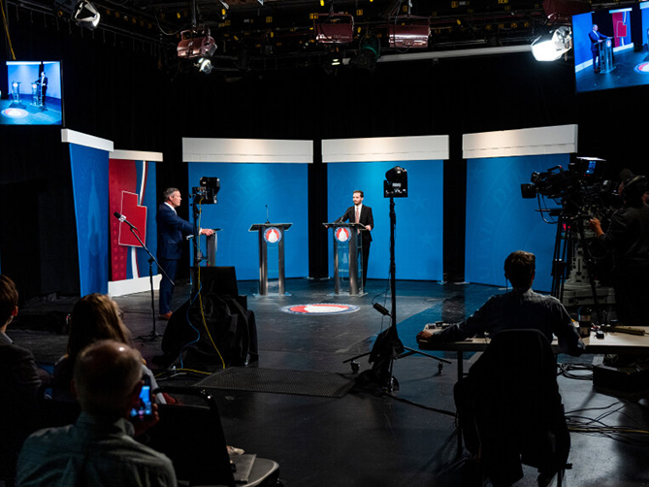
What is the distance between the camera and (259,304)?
8913 millimetres

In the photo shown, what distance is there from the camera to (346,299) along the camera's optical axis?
9.14 m

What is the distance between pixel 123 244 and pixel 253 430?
6.51 m

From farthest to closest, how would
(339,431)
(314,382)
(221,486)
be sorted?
(314,382) > (339,431) > (221,486)

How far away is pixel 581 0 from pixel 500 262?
416cm

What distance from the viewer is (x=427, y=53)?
399 inches

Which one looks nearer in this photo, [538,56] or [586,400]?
[586,400]

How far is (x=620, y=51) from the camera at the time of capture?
555 centimetres

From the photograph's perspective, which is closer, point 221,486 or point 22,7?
point 221,486

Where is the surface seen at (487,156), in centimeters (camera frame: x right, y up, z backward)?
(269, 143, -1013)

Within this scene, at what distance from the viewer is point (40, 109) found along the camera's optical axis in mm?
6769

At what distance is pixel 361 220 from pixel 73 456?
8.67 meters

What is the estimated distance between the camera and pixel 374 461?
337 centimetres

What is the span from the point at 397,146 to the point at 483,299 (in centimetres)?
348

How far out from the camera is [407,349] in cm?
547

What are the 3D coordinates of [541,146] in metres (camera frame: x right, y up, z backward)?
(3.27, 1.45, -9.20)

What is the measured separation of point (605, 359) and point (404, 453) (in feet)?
7.24

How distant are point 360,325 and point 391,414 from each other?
300 centimetres

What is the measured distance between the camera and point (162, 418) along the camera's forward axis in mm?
1963

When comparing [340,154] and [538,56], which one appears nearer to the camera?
[538,56]

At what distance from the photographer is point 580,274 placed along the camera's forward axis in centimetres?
774

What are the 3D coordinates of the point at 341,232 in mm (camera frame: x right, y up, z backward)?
(270, 169, -9485)

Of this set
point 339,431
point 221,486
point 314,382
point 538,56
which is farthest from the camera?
point 538,56
